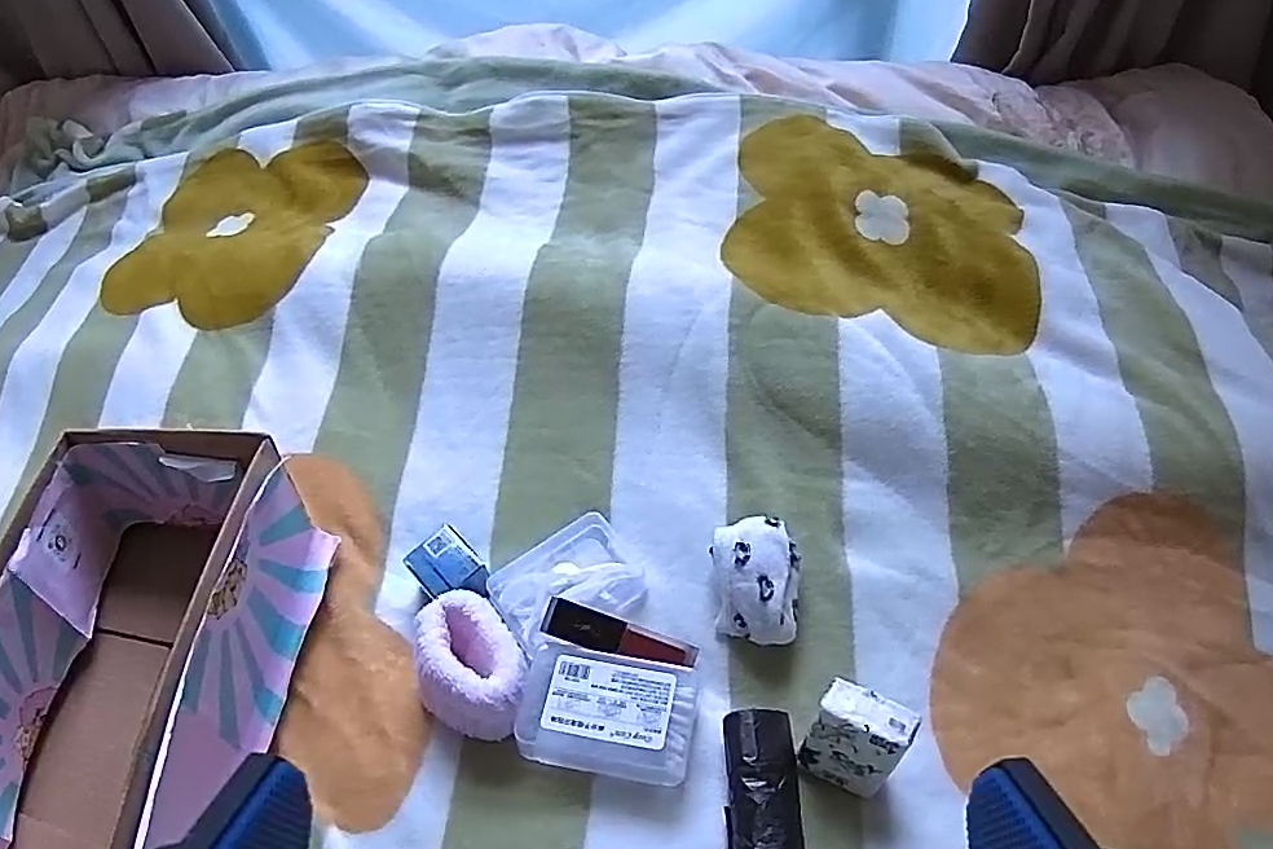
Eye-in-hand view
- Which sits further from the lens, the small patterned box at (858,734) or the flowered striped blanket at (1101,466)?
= flowered striped blanket
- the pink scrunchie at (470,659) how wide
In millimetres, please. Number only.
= 56
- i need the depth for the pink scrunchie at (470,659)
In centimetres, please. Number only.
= 40.2
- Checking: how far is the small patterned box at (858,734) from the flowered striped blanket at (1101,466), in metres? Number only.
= 0.245
